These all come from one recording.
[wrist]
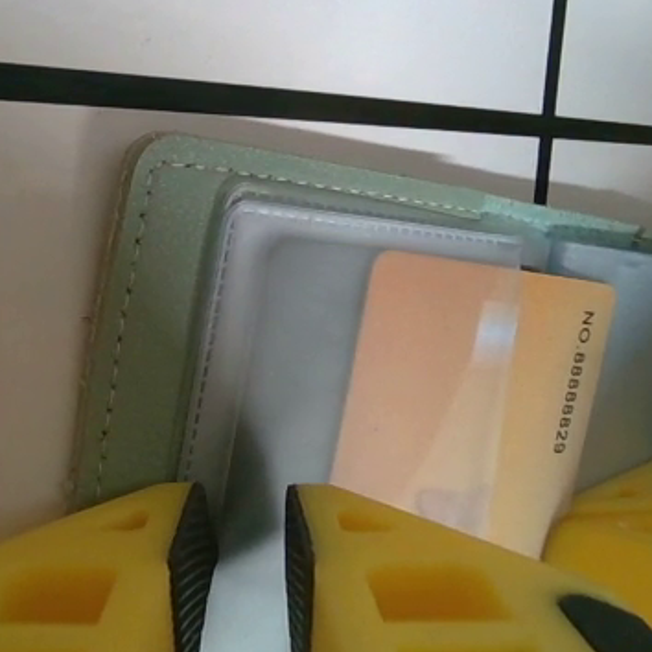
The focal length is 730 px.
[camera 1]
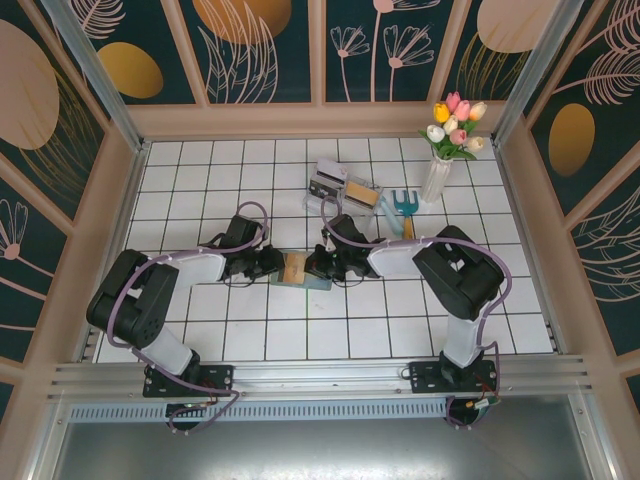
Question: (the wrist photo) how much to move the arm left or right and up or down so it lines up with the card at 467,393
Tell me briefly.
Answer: I'd say 35 mm right and 2 mm up.

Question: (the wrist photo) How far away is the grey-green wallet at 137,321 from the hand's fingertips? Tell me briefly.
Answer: Approximately 29 mm.

